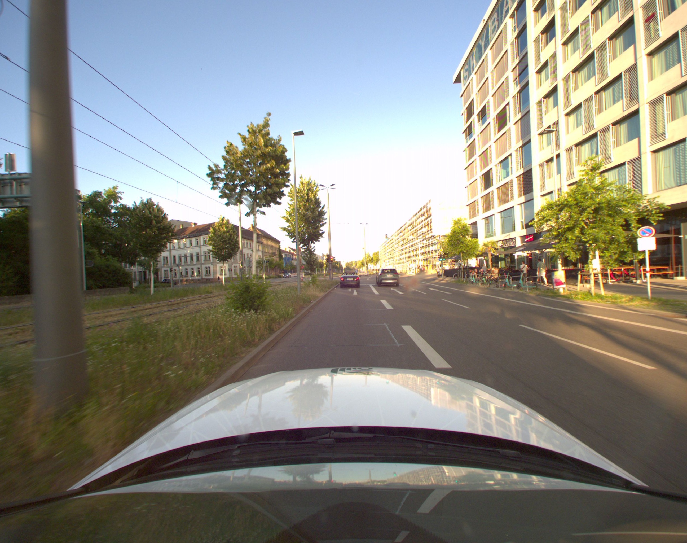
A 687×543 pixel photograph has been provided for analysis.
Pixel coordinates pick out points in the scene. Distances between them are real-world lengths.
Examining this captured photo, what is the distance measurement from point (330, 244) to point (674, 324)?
96.3 feet

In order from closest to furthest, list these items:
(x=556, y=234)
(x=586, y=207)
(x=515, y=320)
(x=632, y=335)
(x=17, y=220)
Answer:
(x=632, y=335)
(x=515, y=320)
(x=586, y=207)
(x=556, y=234)
(x=17, y=220)

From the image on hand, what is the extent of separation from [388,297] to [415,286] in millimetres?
9631

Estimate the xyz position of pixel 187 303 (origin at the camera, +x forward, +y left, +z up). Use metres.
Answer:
(13.14, 8.20, -1.70)

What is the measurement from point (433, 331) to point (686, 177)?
59.9 feet

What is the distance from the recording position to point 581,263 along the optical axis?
22.2 meters

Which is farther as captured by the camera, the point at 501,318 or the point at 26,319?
the point at 26,319

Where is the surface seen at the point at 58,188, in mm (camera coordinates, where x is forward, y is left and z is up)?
(2593, 2925, 806)

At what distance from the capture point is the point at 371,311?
30.5ft

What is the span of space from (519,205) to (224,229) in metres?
33.5

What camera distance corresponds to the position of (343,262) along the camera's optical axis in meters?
62.6

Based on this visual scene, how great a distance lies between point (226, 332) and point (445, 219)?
2896 inches

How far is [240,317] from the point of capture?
617cm

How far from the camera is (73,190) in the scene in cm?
264

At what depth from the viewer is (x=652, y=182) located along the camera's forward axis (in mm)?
15022

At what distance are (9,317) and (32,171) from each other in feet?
36.1

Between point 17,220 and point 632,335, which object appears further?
point 17,220

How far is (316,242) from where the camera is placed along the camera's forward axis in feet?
59.1

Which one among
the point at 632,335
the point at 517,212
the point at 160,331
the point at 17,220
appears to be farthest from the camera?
the point at 517,212

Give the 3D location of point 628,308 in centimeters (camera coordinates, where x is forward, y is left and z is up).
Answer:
(930, -1012, -137)

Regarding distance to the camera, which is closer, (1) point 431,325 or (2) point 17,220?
(1) point 431,325

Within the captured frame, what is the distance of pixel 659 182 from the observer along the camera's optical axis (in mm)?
14964

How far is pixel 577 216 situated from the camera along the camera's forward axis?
38.7ft
